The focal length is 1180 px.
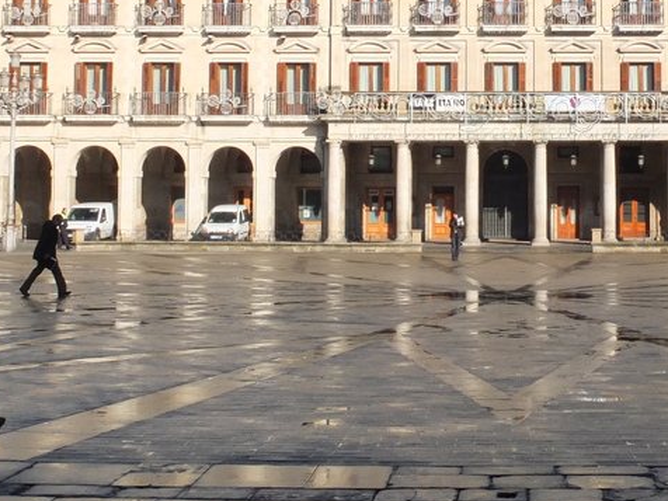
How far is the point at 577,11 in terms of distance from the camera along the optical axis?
49191 millimetres

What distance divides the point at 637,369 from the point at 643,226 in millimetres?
39775

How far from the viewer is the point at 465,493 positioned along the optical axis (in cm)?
816

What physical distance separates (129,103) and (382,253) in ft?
47.8

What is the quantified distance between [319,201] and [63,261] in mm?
17022

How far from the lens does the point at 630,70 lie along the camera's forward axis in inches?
1961

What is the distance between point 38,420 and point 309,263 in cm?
2764

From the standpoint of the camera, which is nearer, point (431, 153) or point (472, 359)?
point (472, 359)

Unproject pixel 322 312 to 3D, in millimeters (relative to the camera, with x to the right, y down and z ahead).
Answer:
(-187, 1080, 21317)

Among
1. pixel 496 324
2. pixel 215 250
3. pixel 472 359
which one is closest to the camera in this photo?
pixel 472 359

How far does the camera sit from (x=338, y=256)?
43.1 meters

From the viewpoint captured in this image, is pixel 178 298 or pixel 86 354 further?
pixel 178 298

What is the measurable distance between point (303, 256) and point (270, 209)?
889 cm

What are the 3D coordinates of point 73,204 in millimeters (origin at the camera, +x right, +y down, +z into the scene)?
(-11598, -2171, 54662)

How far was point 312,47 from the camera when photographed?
5142 centimetres

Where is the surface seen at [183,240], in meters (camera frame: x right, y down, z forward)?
(-6.20, -0.47, 50.19)

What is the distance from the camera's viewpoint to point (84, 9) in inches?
2069

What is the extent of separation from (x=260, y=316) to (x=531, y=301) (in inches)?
234

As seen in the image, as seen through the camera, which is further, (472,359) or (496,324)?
(496,324)

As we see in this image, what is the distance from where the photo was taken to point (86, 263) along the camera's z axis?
3856 centimetres

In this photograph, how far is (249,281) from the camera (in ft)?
98.2

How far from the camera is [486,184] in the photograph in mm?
52957

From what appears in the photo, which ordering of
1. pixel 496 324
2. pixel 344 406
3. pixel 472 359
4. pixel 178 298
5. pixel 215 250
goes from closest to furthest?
pixel 344 406
pixel 472 359
pixel 496 324
pixel 178 298
pixel 215 250
